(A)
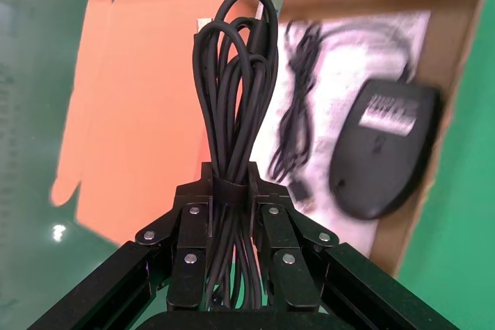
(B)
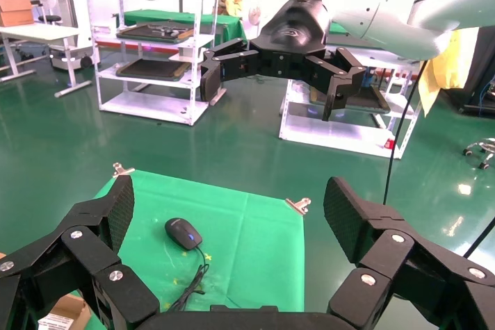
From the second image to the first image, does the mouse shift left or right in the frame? right
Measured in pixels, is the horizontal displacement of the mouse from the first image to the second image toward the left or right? left
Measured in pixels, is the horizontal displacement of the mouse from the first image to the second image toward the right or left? left
